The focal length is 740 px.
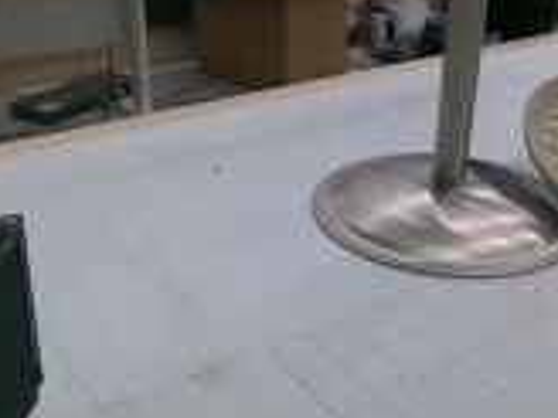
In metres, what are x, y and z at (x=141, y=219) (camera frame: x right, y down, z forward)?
(-0.076, 0.006, 0.411)

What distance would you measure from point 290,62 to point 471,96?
2.102 meters

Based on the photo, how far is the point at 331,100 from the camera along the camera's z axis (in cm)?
58.8

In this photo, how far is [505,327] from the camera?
0.320 m

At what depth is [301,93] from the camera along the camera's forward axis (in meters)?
0.620

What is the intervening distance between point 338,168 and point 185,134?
118mm

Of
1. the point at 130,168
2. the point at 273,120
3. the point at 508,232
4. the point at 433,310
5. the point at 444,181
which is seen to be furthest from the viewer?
the point at 273,120

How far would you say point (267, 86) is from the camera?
253.3cm

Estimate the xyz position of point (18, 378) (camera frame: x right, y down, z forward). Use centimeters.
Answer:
(-3.0, 2.0, 8.7)

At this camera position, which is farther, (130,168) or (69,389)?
(130,168)

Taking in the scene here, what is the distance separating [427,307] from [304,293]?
5.7cm

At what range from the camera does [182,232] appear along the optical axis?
39.8 centimetres

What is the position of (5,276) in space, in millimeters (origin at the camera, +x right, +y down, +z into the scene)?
(-31, 8, 85)

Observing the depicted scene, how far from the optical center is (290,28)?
2.389 m

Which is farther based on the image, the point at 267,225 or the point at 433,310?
the point at 267,225

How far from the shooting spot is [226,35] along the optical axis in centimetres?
259.9

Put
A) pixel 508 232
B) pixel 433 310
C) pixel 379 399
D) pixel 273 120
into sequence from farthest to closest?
pixel 273 120
pixel 508 232
pixel 433 310
pixel 379 399

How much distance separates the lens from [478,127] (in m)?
0.539

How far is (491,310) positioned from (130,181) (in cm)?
23.3

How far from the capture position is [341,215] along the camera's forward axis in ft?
1.328

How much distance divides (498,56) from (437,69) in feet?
0.272

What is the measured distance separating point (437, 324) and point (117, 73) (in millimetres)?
2293

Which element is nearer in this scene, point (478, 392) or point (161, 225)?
point (478, 392)
